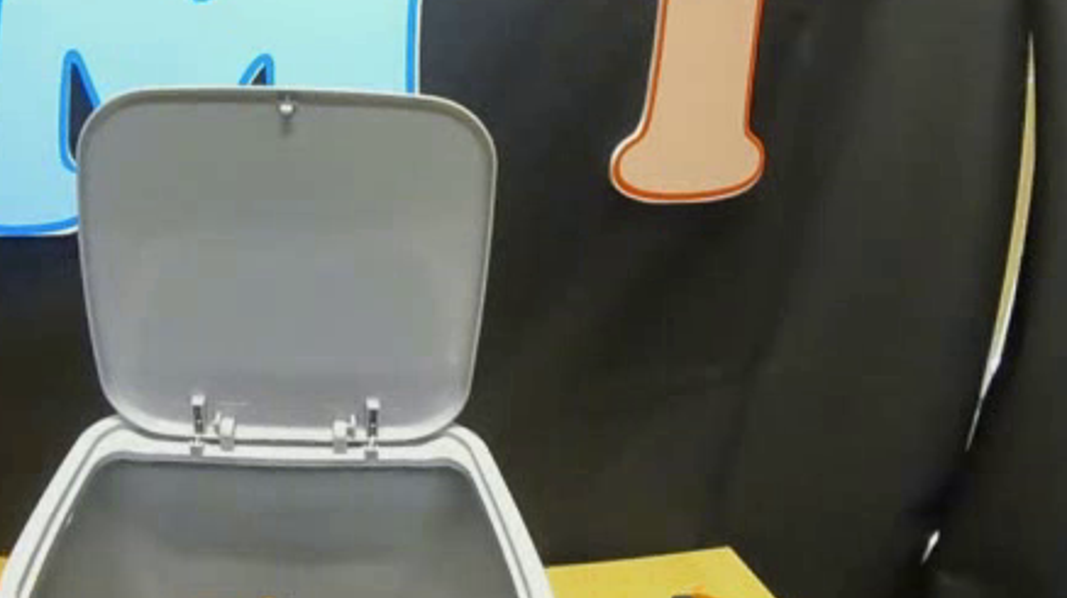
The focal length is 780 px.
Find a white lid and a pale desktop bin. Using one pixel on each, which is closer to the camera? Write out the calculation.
White lid: pixel (282, 201), depth ≈ 33.7 cm
Pale desktop bin: pixel (282, 474), depth ≈ 38.6 cm
Compare the depths: 33.7 < 38.6
Closer: white lid
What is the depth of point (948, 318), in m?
0.63
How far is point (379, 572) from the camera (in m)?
0.42
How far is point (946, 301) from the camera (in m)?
0.62
